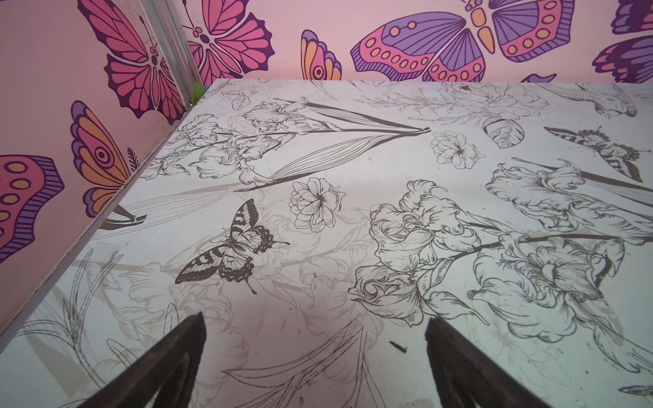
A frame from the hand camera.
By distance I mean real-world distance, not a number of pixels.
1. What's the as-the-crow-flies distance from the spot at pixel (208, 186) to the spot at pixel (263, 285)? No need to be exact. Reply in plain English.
The distance from the spot at pixel (208, 186) to the spot at pixel (263, 285) is 124 millimeters.
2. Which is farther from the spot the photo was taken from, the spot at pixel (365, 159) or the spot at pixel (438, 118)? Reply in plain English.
Between the spot at pixel (365, 159) and the spot at pixel (438, 118), the greater distance from the camera belongs to the spot at pixel (438, 118).
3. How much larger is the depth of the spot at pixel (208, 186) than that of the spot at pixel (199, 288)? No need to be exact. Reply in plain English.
The additional distance from the camera to the spot at pixel (208, 186), beyond the spot at pixel (199, 288), is 67 millimeters.
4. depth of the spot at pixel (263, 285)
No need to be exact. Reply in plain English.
The estimated depth of the spot at pixel (263, 285) from the camera is 176 millimeters.
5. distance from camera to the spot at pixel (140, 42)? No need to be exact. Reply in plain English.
The depth of the spot at pixel (140, 42) is 336 millimeters.
